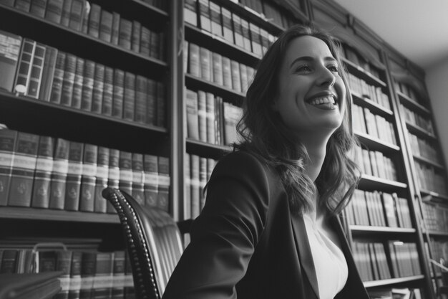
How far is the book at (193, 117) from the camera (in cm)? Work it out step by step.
Edge pixels: (191, 90), (193, 139)
Physical size: about 23.4 cm
Apparent size = sqrt((193 - 191)^2 + (139 - 90)^2) = 49 px
Focal length: about 330 px
Depth = focal length * physical size / apparent size = 330 * 23.4 / 49 = 157.6 cm
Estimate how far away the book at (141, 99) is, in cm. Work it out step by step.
Edge pixels: (141, 76), (140, 122)
Physical size: about 20.6 cm
Apparent size = sqrt((141 - 140)^2 + (122 - 76)^2) = 46 px
Depth = focal length * physical size / apparent size = 330 * 20.6 / 46 = 147.8 cm
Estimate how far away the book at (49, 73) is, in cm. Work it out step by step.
Edge pixels: (52, 47), (44, 101)
Physical size: about 20.2 cm
Apparent size = sqrt((52 - 44)^2 + (101 - 47)^2) = 55 px
Depth = focal length * physical size / apparent size = 330 * 20.2 / 55 = 121.2 cm
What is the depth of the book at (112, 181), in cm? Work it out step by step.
Edge pixels: (115, 149), (111, 213)
Physical size: about 24.7 cm
Apparent size = sqrt((115 - 111)^2 + (213 - 149)^2) = 64 px
Depth = focal length * physical size / apparent size = 330 * 24.7 / 64 = 127.4 cm
